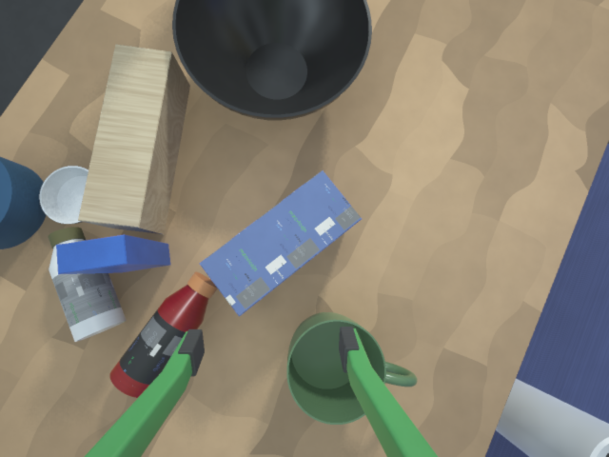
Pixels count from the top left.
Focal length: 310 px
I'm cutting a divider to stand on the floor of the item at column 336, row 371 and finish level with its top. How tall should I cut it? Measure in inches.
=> 2.7in
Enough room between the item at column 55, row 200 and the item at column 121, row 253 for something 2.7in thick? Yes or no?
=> no
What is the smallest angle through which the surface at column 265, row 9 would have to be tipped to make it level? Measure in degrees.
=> 45°
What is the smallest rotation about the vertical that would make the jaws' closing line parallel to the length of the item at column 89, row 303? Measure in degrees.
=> 66°
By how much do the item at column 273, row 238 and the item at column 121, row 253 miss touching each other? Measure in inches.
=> 2.2in
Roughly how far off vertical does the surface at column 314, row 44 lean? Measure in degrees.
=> 48°
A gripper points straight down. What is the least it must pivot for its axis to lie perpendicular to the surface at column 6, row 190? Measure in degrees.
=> 0°
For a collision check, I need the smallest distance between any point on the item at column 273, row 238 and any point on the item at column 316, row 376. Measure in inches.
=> 1.9in
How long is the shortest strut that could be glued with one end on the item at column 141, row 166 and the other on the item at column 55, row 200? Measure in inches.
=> 0.3in
